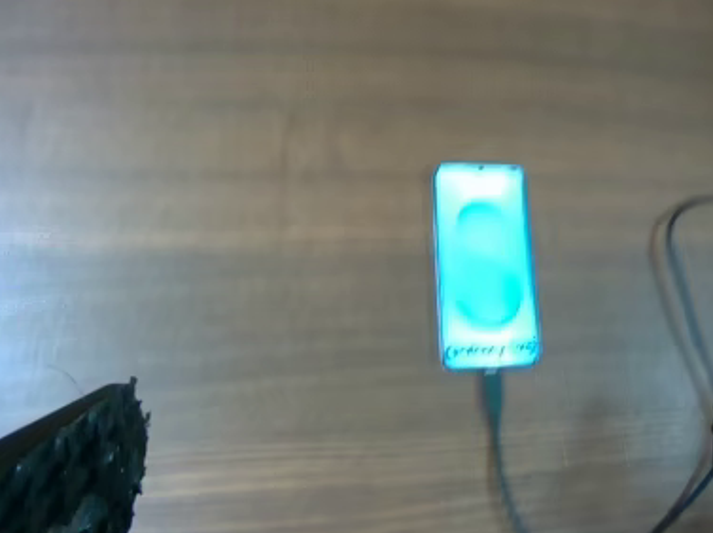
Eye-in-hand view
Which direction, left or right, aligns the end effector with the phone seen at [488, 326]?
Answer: Right
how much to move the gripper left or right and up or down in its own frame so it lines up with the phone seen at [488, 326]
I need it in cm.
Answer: Right 3.3 cm; down 19.5 cm
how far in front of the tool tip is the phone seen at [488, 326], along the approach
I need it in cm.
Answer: 27.9 cm
